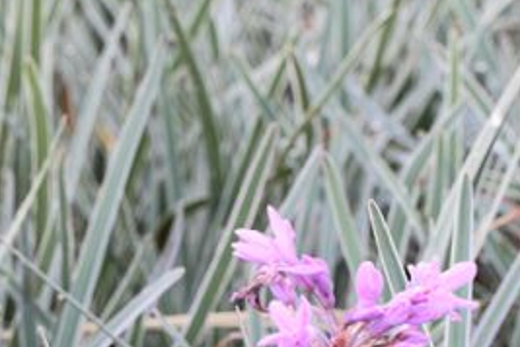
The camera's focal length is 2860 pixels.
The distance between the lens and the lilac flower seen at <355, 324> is 0.740 meters.
